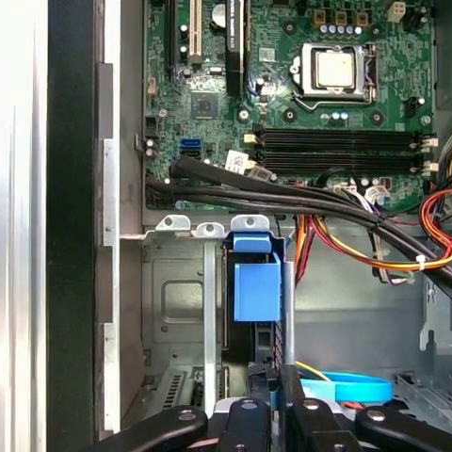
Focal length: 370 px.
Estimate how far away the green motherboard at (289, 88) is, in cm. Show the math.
Actual size ~ 24.4 cm
Endpoints: (145, 88), (431, 88)
Apparent size = 431 - 145 = 286 px
Distance = focal length * actual size / apparent size = 370 * 24.4 / 286 = 31.6 cm
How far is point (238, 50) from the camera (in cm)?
24.0
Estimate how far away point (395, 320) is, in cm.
33.4
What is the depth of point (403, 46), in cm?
32.0
